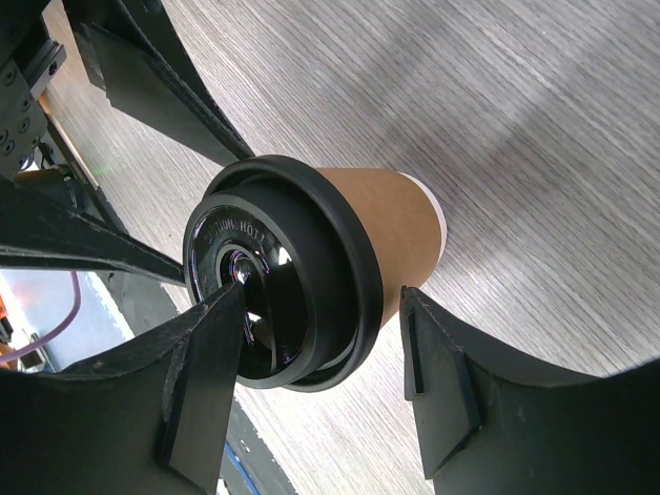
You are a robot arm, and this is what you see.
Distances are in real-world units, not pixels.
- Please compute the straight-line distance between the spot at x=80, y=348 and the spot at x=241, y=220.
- 0.584m
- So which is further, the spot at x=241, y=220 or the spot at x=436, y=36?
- the spot at x=436, y=36
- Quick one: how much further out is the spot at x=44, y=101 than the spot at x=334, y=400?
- 0.174m
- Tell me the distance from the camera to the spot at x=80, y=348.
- 0.589m
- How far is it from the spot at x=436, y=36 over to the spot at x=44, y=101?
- 0.467m
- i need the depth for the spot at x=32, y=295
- 0.672m
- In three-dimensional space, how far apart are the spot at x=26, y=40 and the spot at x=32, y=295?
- 0.661m
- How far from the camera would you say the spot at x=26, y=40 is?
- 0.153m
